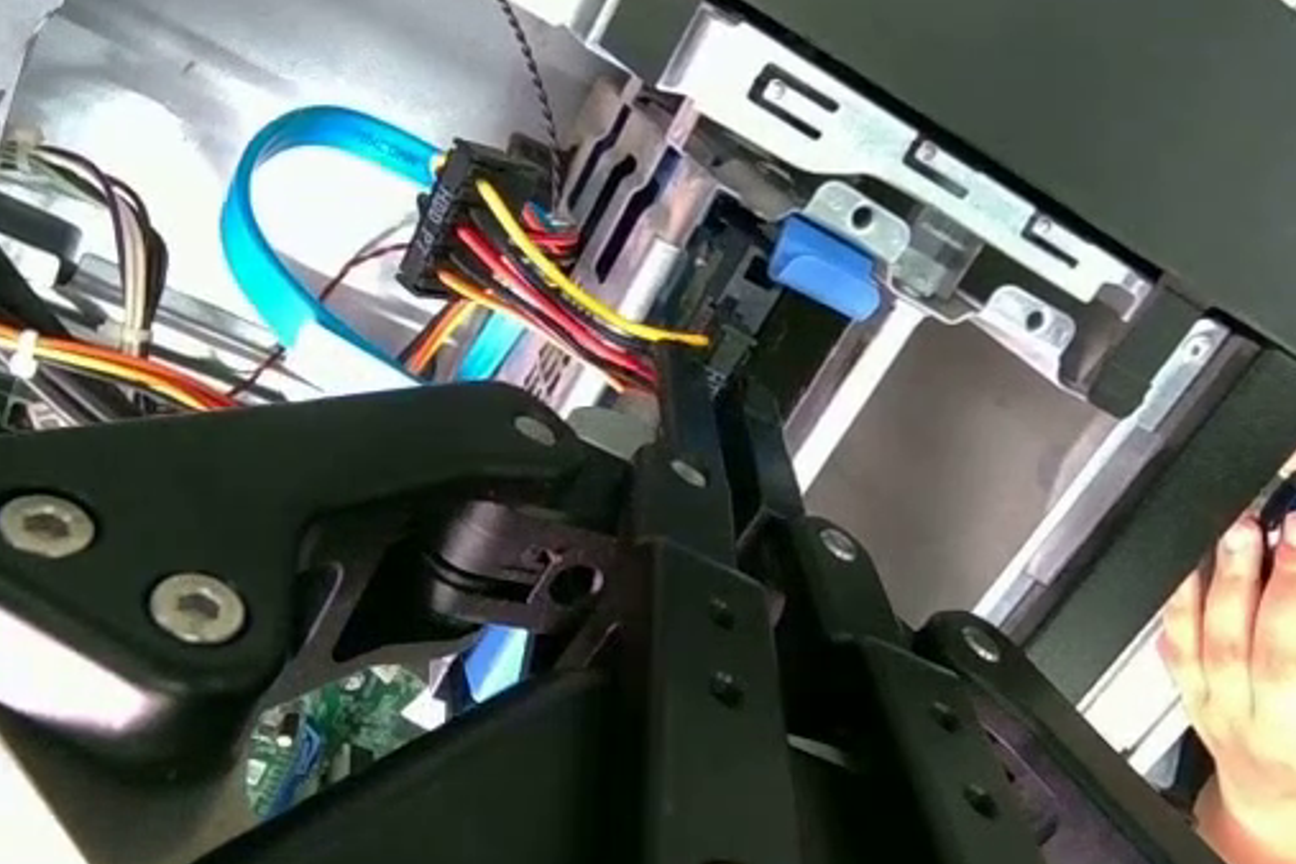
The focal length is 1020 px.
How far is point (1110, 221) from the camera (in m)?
0.140
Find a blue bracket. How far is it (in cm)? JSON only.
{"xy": [821, 272], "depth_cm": 14.8}
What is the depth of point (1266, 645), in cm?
36.9
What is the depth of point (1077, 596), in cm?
17.1
